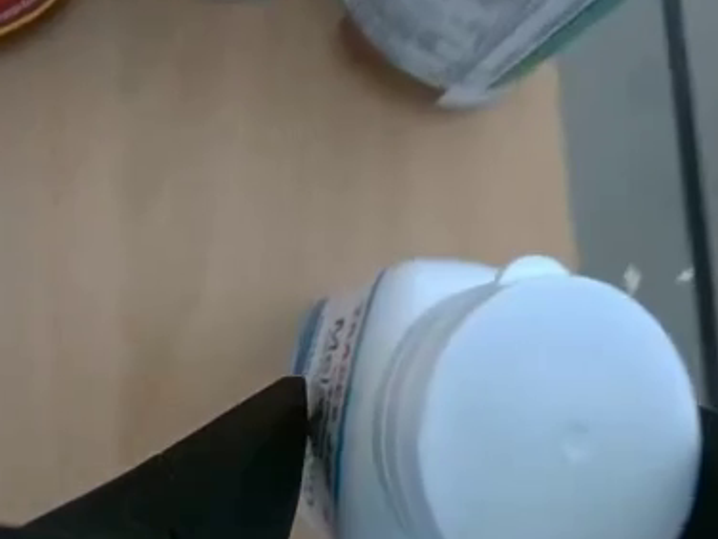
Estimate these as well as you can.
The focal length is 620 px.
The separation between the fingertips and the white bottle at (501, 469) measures 4.0 centimeters.
